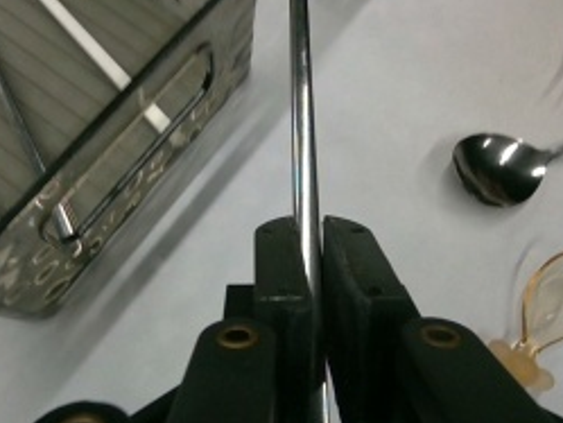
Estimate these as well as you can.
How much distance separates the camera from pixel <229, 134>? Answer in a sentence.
The depth of pixel <229, 134> is 0.223 m.
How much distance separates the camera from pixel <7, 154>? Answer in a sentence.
The depth of pixel <7, 154> is 0.210 m.
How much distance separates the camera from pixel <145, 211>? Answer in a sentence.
The depth of pixel <145, 211> is 0.209 m.
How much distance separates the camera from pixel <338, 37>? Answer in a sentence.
The depth of pixel <338, 37> is 0.241 m.
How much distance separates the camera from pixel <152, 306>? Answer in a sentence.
The depth of pixel <152, 306> is 0.198 m.
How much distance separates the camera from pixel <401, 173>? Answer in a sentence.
The depth of pixel <401, 173> is 0.224 m.
